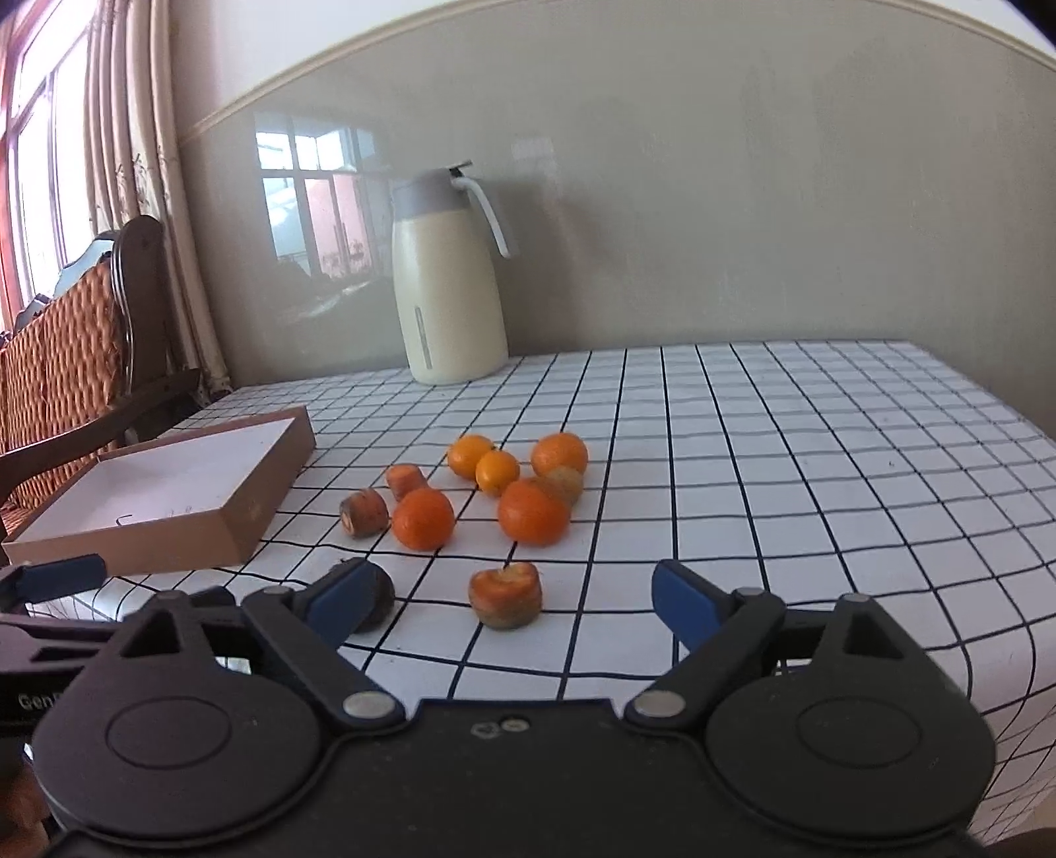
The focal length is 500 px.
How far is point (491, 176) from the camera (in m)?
0.611
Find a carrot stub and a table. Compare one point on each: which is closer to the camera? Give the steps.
Carrot stub: at (507, 596), depth ≈ 22.1 cm
Table: at (824, 462), depth ≈ 30.6 cm
Compare the depths: 22.1 < 30.6
Answer: carrot stub
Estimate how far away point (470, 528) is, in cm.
31.3
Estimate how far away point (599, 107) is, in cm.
53.5
